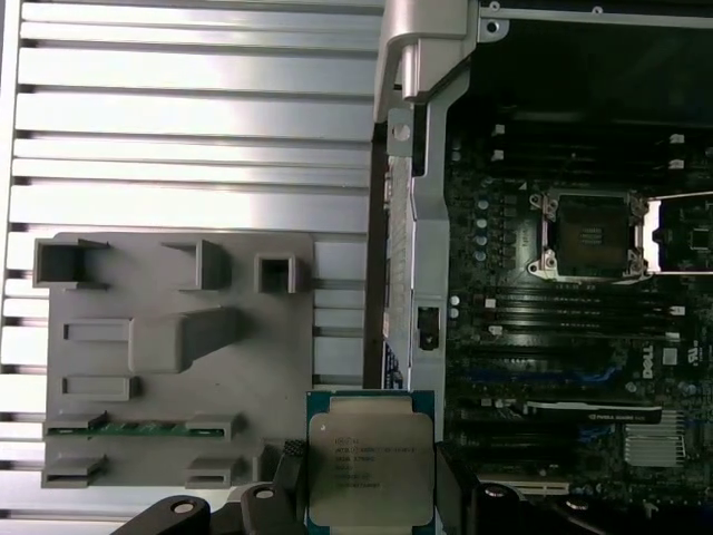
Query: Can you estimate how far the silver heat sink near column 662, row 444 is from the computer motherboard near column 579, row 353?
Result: 95 mm
